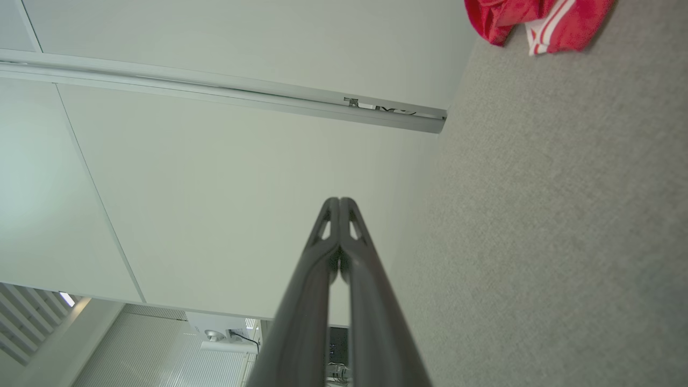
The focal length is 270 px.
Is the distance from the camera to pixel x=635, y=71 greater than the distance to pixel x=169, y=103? no
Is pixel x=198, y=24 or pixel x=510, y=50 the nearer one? pixel x=510, y=50
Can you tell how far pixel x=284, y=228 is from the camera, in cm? 90.2 cm
